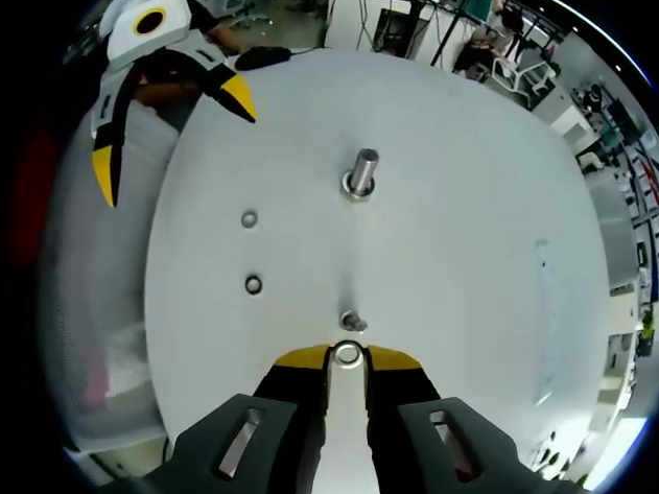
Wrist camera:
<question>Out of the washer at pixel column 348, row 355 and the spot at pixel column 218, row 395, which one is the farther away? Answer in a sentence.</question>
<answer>In terms of distance to the camera, between the washer at pixel column 348, row 355 and the spot at pixel column 218, row 395 the larger belongs to the spot at pixel column 218, row 395.</answer>
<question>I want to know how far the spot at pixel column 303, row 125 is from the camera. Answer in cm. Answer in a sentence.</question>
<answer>The spot at pixel column 303, row 125 is at a depth of 26.3 centimetres.</answer>
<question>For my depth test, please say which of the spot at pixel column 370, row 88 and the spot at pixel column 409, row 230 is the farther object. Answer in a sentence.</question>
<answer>Between the spot at pixel column 370, row 88 and the spot at pixel column 409, row 230, the one lying at greater depth is the spot at pixel column 370, row 88.</answer>
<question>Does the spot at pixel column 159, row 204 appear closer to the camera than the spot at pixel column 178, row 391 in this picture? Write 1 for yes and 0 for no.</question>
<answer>0</answer>
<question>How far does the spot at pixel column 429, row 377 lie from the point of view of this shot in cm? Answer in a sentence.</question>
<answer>The spot at pixel column 429, row 377 lies at roughly 19.2 centimetres from the camera.</answer>
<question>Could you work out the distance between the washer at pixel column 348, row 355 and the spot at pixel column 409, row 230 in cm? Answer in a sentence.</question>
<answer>The spot at pixel column 409, row 230 lies at a distance from the washer at pixel column 348, row 355 of about 16.5 centimetres.</answer>
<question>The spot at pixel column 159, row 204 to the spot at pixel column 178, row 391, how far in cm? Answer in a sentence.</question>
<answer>The distance from the spot at pixel column 159, row 204 to the spot at pixel column 178, row 391 is 23.2 centimetres.</answer>
